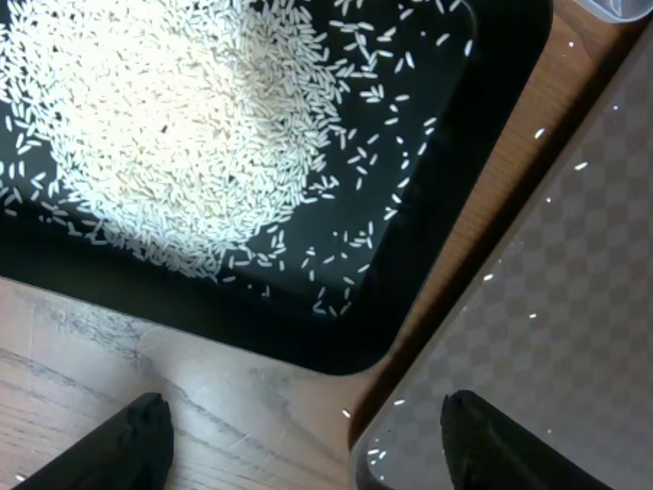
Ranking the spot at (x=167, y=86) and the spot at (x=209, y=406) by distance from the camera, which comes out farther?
The spot at (x=209, y=406)
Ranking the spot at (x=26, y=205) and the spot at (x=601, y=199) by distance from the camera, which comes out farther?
The spot at (x=601, y=199)
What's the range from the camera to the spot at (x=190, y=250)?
22.6 centimetres
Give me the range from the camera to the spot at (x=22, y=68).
18.9 centimetres
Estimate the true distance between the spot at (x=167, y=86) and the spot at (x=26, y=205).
8.4 centimetres
